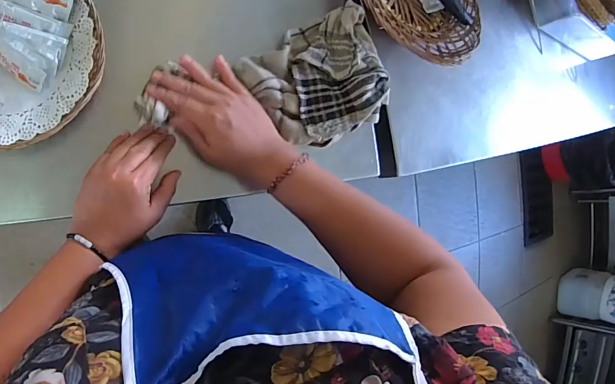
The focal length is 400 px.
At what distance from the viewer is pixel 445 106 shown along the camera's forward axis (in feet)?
1.938

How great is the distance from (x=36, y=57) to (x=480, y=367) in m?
0.464

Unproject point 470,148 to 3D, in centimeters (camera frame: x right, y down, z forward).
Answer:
(27.1, -6.5, 61.6)

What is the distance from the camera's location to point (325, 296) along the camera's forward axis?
24.4 cm

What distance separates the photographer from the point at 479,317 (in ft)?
1.055

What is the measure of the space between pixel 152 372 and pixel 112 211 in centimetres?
18.9

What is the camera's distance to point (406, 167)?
0.553m

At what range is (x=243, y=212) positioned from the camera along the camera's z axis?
4.264ft

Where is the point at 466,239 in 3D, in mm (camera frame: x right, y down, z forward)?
(762, 223, 1786)

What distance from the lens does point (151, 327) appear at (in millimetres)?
238

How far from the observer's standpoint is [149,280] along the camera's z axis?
11.35 inches

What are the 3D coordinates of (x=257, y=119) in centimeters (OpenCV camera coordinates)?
(-5.1, -7.5, 40.7)

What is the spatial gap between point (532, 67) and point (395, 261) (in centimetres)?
64.2

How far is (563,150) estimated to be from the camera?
1798 millimetres

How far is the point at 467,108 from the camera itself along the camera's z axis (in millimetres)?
617

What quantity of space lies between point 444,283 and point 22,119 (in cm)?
44.4
